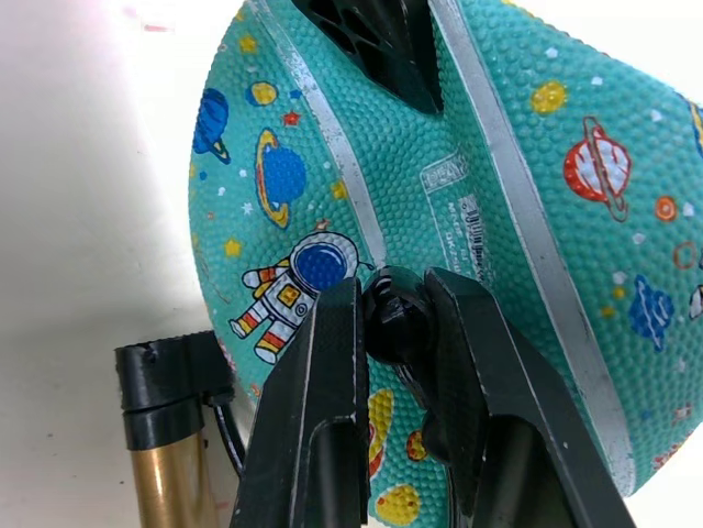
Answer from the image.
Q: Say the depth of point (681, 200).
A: 7.5 cm
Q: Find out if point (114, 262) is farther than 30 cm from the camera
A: nope
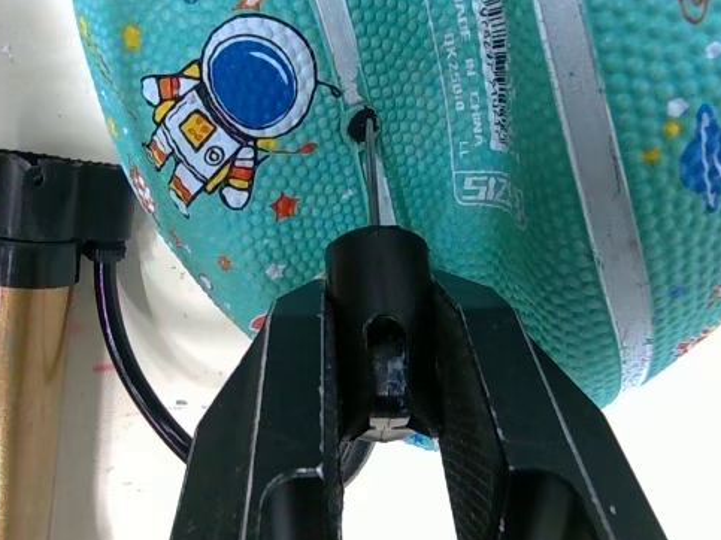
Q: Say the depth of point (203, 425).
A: 6.7 cm
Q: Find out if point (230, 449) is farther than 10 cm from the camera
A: nope
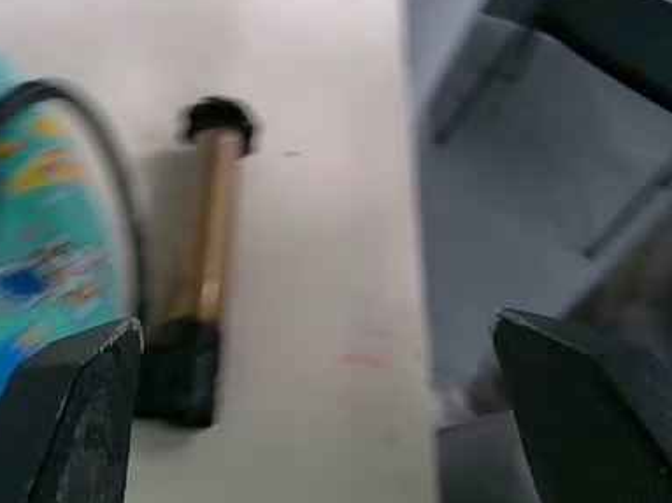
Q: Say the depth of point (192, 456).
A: 26.8 cm
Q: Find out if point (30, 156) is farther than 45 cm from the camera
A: nope
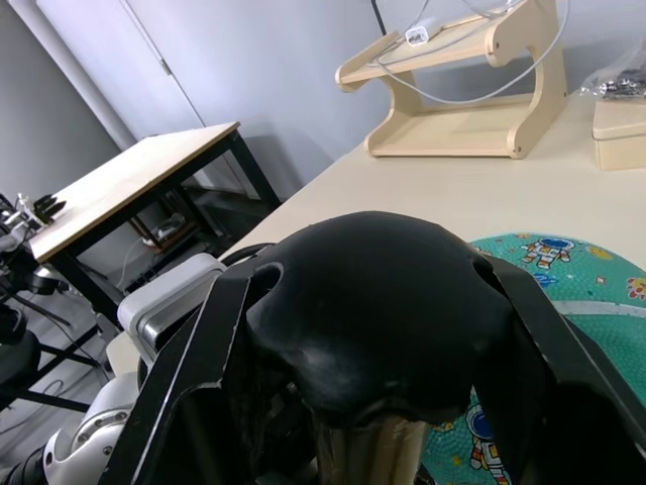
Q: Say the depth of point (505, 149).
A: 52.8 cm
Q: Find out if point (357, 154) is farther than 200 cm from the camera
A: nope
